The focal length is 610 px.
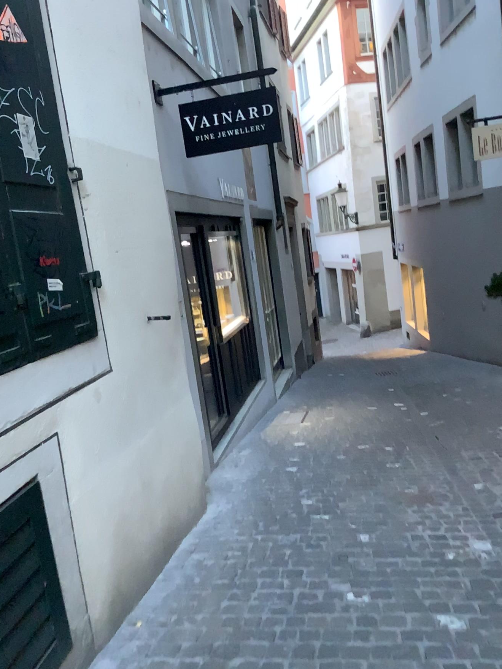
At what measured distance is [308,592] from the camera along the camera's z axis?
265 centimetres

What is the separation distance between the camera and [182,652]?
2.26 m

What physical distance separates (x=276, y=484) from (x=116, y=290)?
7.23 ft

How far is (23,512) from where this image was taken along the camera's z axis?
189cm

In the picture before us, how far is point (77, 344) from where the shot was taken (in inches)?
91.4

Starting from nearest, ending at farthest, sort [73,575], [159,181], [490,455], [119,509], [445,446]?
[73,575] < [119,509] < [159,181] < [490,455] < [445,446]

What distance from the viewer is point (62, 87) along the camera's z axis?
2434mm

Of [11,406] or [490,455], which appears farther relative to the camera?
[490,455]

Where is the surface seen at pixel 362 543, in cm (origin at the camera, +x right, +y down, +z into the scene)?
(58, 108, 314)

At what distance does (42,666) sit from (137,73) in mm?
2787

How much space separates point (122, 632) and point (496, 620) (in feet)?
4.80

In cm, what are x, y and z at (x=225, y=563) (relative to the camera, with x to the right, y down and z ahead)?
(-13, 114, 303)

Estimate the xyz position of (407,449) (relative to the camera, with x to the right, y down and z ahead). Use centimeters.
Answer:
(126, 93, 487)

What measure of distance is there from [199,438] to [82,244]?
183 centimetres

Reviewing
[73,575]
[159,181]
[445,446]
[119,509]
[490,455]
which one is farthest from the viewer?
[445,446]

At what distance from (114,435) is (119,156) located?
4.43ft

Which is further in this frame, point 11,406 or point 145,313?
point 145,313

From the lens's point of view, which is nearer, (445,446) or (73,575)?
(73,575)

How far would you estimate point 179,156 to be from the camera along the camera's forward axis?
4823 millimetres

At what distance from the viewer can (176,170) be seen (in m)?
4.87

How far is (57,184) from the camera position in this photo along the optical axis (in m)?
2.29

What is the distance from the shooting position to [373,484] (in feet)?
13.6

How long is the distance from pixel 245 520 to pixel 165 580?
2.84 ft
